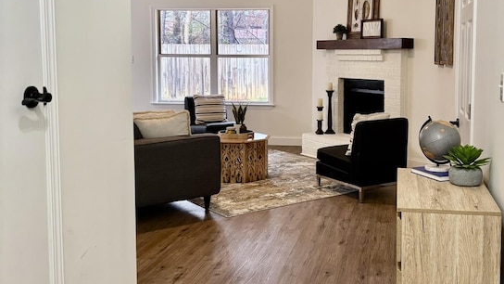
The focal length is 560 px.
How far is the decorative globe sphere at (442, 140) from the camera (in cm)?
259.2
